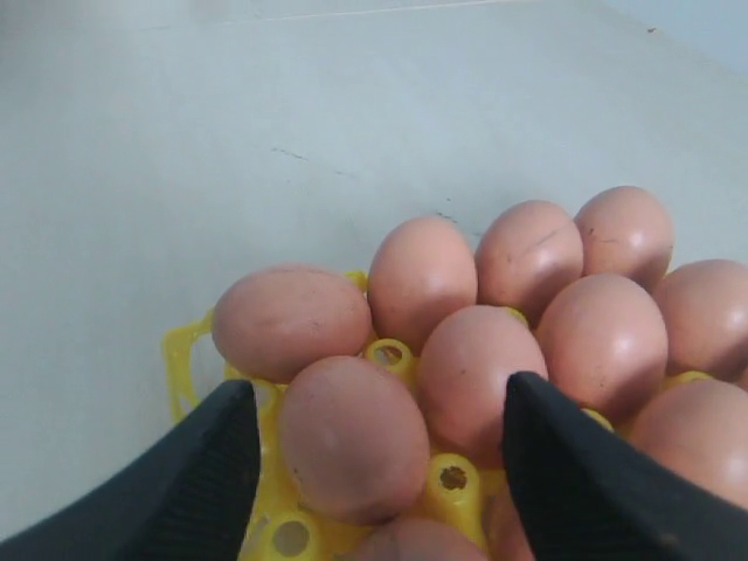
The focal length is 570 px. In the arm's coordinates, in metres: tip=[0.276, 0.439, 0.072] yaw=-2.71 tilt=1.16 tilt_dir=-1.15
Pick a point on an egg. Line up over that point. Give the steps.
Egg: at (351, 438)
Spot straight below the gripper: (370, 510)
Offset right in the image ≈ -0.005 m
Offset up in the image ≈ 0.015 m
Image right, in the arm's axes = (cos(yaw), sin(yaw)) = (cos(-2.71), sin(-2.71)) = (-0.908, -0.418)
Image up, in the arm's axes = (-sin(yaw), cos(yaw)) = (0.418, -0.908)
Move = offset right × image right + offset up × image up = -0.005 × (-0.908, -0.418) + 0.015 × (0.418, -0.908) = (0.011, -0.012) m
Target = tip + move = (0.276, 0.439) + (0.011, -0.012) = (0.287, 0.427) m
Distance to move = √(0.011² + (-0.012)²) = 0.016 m
Lined up before moving (within 0.02 m)? 0.016 < 0.02, so yes
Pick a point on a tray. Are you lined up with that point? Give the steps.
Tray: at (188, 351)
Spot straight below the gripper: (370, 510)
Offset right in the image ≈ -0.067 m
Offset up in the image ≈ 0.069 m
Image right, in the arm's axes = (cos(yaw), sin(yaw)) = (cos(-2.71), sin(-2.71)) = (-0.908, -0.418)
Image up, in the arm's axes = (-sin(yaw), cos(yaw)) = (0.418, -0.908)
Move = offset right × image right + offset up × image up = -0.067 × (-0.908, -0.418) + 0.069 × (0.418, -0.908) = (0.090, -0.035) m
Target = tip + move = (0.276, 0.439) + (0.090, -0.035) = (0.366, 0.404) m
Distance to move = √(0.090² + (-0.035)²) = 0.097 m
Lined up (within 0.02 m)? 0.097 ≥ 0.02, so no
